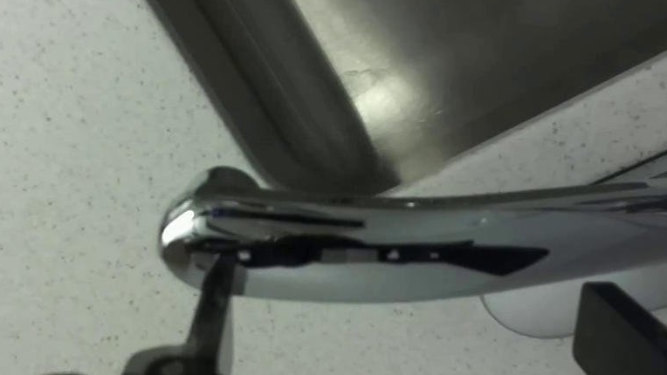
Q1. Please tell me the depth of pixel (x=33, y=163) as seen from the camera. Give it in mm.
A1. Pixel (x=33, y=163) sits about 297 mm away.

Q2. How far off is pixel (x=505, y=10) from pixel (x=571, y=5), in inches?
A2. Straight line: 1.4 in.

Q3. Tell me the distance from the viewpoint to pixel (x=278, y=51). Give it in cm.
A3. The camera is 39.3 cm from pixel (x=278, y=51).

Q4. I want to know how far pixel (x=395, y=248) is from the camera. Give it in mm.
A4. The camera is 169 mm from pixel (x=395, y=248).

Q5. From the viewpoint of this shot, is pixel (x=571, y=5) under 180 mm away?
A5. nope

